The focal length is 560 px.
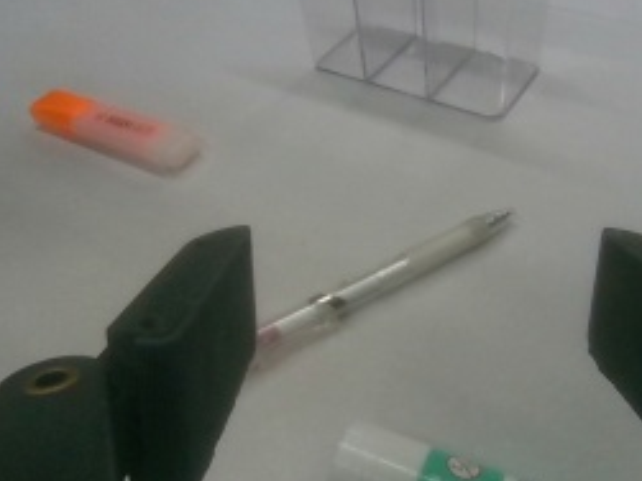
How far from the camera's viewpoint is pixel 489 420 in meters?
0.186

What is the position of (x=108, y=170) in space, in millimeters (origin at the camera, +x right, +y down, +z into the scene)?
(-115, -39, 313)

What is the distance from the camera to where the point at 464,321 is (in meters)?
0.213

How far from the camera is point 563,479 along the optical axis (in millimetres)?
169

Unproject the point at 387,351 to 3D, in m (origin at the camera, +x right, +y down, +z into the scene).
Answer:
(0.026, 0.042, 0.210)

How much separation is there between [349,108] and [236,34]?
128 mm

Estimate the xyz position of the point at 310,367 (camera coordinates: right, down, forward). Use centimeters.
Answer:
(-0.3, 4.8, 21.3)

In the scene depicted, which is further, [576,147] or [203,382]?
[576,147]

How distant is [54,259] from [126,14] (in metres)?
0.248

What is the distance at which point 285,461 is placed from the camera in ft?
0.627

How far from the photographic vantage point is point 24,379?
6.8cm

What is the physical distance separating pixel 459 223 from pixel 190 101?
189 millimetres

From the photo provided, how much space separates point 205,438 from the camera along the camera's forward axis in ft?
0.251

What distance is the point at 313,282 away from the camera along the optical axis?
23.9 centimetres

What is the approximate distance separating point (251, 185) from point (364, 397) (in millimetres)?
130

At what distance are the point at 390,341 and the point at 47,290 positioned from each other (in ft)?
0.518

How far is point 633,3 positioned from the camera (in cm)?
34.0

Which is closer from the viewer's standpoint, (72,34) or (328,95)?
(328,95)

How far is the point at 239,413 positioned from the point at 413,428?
0.063 meters

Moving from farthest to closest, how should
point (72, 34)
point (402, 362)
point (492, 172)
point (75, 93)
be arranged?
point (72, 34)
point (75, 93)
point (492, 172)
point (402, 362)

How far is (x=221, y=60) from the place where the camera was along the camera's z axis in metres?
0.371

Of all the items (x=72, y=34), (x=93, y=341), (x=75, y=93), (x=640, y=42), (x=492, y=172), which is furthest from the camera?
(x=72, y=34)

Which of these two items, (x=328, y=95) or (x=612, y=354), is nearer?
(x=612, y=354)
